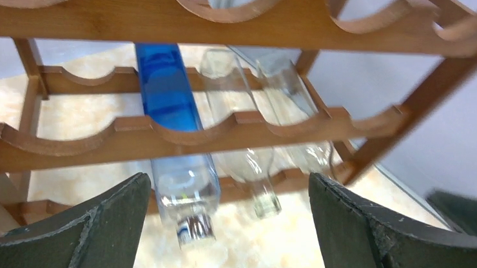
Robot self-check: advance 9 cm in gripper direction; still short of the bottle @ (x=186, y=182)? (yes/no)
no
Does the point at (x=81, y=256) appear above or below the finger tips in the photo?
The point at (x=81, y=256) appears below the finger tips in the photo.
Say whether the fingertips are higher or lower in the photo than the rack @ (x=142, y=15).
The fingertips are lower in the photo.
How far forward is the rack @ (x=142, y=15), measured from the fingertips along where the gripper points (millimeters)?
53 mm.
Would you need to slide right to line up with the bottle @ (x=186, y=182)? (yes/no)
no
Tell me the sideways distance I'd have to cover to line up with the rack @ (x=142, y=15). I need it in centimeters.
About 4.2 cm to the left.
